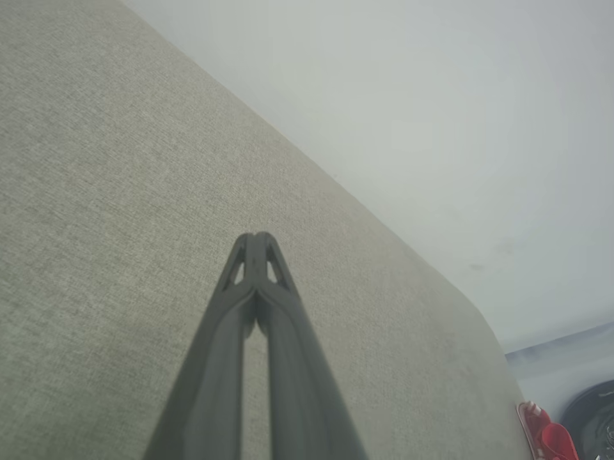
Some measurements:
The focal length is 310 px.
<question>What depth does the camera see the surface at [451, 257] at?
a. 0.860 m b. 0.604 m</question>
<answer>a</answer>
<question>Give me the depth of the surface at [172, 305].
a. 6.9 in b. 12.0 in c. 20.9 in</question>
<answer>a</answer>
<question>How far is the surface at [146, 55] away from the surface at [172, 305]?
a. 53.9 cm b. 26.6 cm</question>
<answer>b</answer>
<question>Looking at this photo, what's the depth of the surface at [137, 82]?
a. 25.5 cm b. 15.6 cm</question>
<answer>a</answer>
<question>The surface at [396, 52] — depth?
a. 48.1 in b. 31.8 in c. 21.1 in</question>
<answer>c</answer>
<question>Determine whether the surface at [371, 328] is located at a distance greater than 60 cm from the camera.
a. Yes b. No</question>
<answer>b</answer>
